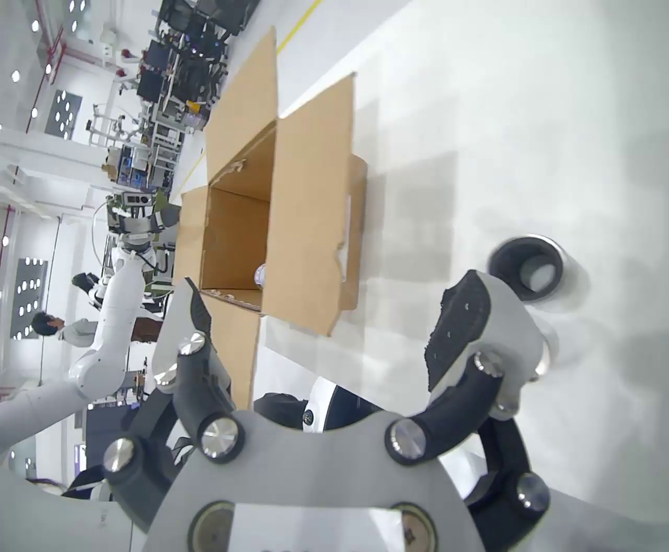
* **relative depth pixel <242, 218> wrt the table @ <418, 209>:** 9.8 inches
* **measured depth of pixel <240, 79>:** 14.5 inches
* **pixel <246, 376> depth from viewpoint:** 11.4 inches
